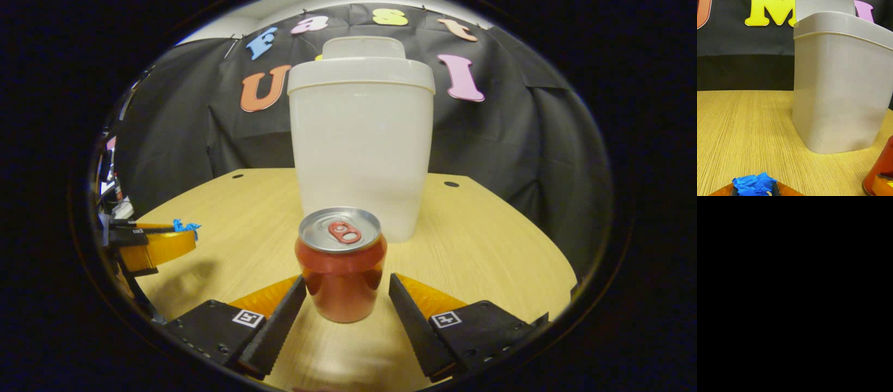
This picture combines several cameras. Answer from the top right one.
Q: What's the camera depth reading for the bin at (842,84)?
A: Approx. 0.231 meters.
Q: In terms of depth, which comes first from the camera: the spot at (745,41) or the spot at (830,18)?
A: The spot at (830,18).
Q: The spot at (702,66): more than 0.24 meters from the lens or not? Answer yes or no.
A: Yes.
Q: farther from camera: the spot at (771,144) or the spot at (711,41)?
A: The spot at (711,41).
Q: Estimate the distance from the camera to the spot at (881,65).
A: Approx. 0.237 meters.
